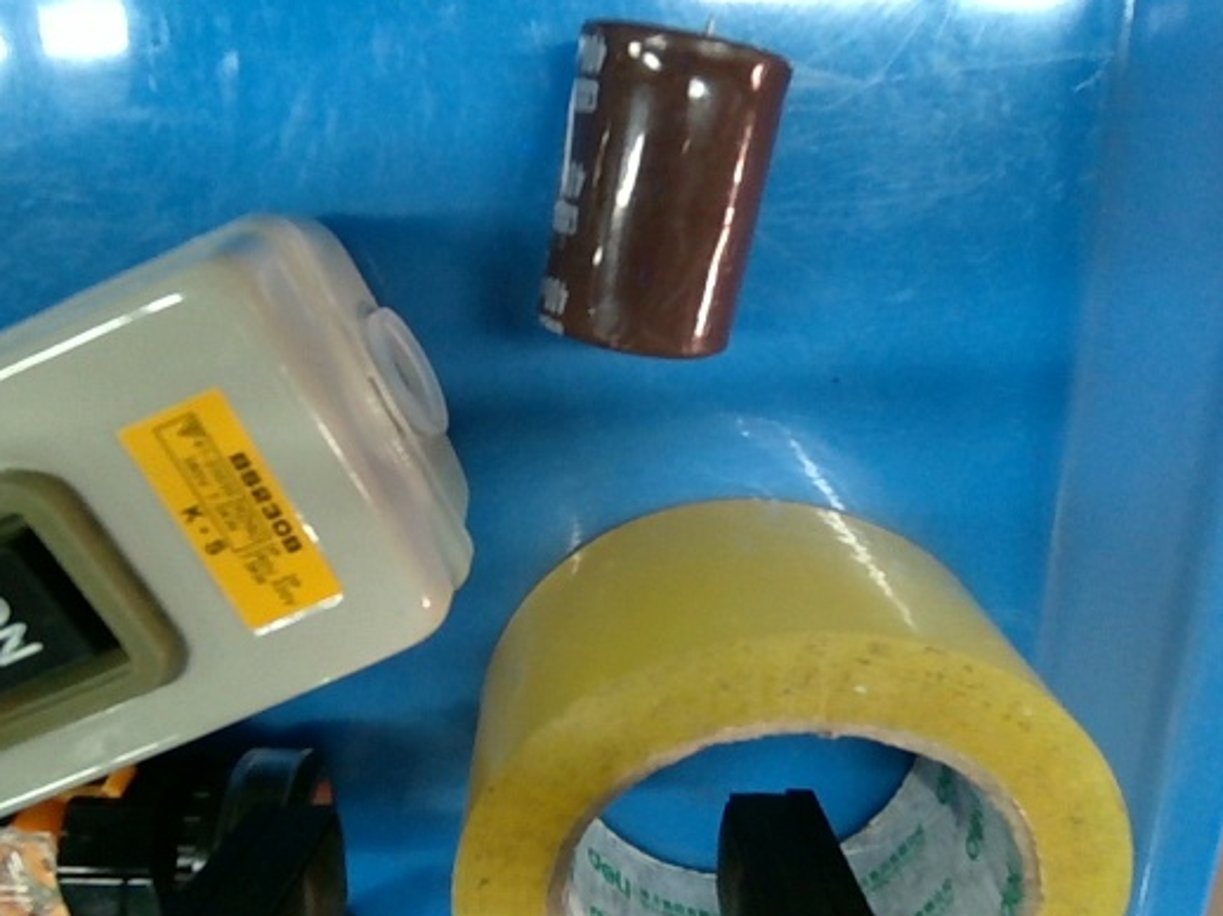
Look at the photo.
(1) I'd like to know the width of the brown cylinder. Use a full sentence.
Solution: A grasp on the brown cylinder requires a jaw opening of about 2.8 centimetres.
(2) Need to know how long the brown cylinder is before moving on. Use a full sentence.
Solution: The overall length of the brown cylinder works out to 4.3 centimetres.
(3) depth from camera for the blue tray
Use a full sentence.
Solution: The distance from the camera to the blue tray is 14.1 centimetres.
(4) how far is the brown cylinder at (666,187) from the blue tray at (182,121) in real life
Use a full sentence.
Solution: The Euclidean distance from the blue tray to the brown cylinder measures 7.8 centimetres.
